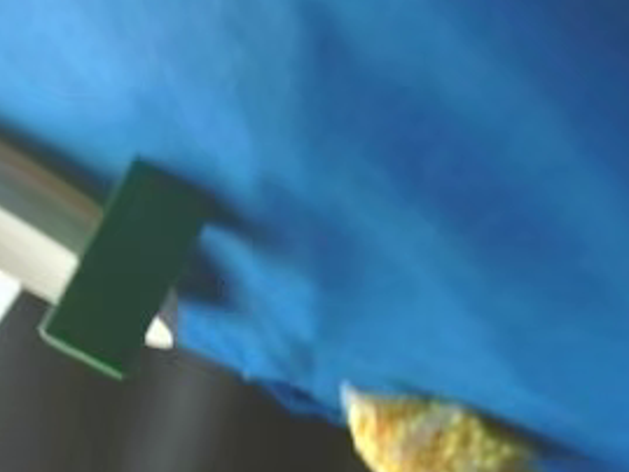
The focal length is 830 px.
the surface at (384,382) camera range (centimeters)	28.3
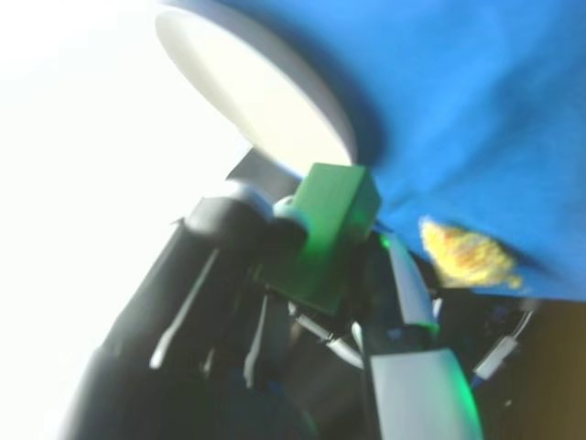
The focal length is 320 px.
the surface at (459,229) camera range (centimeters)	20.6
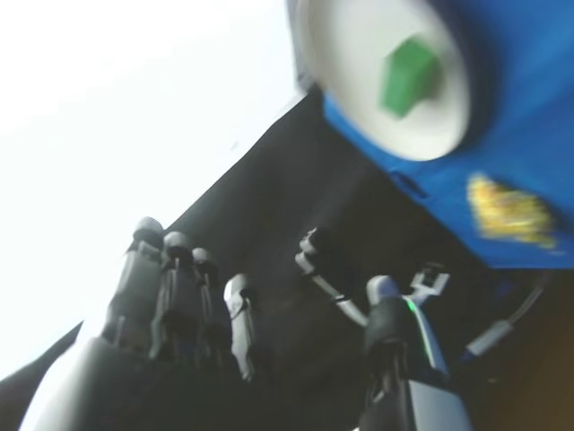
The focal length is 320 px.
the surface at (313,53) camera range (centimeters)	23.8
